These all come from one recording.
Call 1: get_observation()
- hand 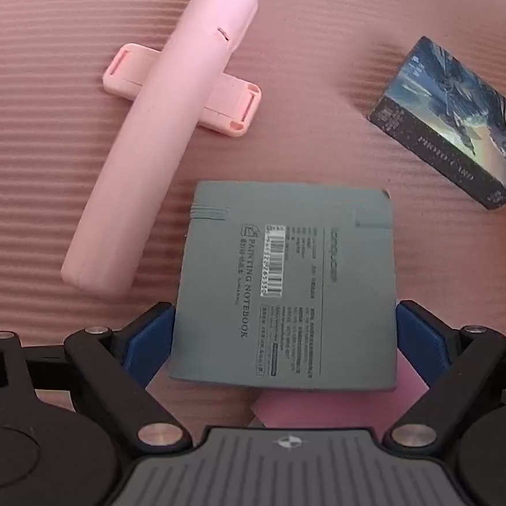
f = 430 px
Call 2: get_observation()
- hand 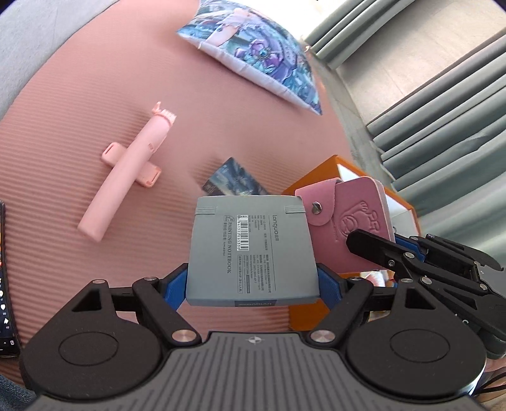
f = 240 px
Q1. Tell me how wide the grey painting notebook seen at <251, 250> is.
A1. 75 millimeters

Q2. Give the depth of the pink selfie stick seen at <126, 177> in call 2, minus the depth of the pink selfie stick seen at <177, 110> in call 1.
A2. 51 millimeters

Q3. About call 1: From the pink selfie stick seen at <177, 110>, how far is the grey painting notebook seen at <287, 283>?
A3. 77 millimeters

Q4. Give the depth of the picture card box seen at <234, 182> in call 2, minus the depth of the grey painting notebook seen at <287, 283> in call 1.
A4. 162 millimeters

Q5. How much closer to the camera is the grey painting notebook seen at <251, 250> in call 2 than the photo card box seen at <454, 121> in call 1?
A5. 62 millimeters

